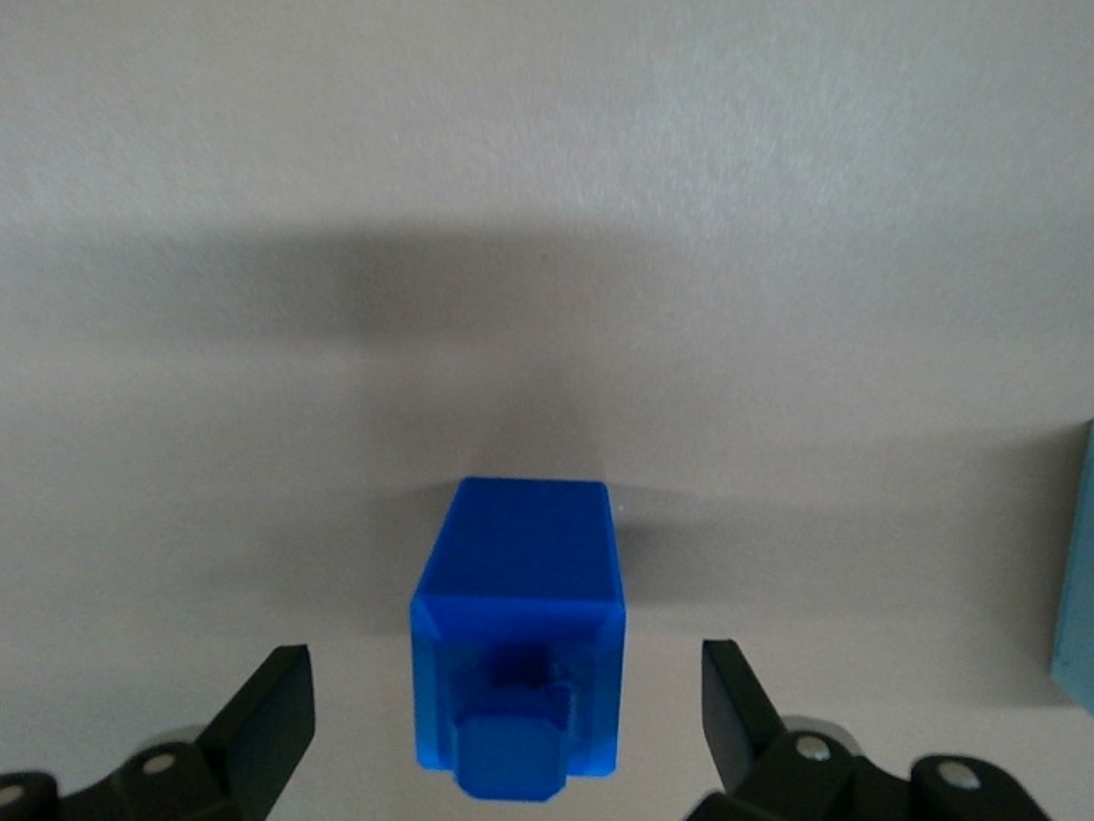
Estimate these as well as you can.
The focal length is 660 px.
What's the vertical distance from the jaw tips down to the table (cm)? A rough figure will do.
The drop is 6 centimeters.

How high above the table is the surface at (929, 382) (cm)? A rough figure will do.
Its height is 0 centimeters.

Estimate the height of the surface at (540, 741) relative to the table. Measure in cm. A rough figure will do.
Its height is 8 centimeters.

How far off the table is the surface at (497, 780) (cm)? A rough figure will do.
It's 8 centimeters up.

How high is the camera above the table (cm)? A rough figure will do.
The camera is at 19 centimeters.

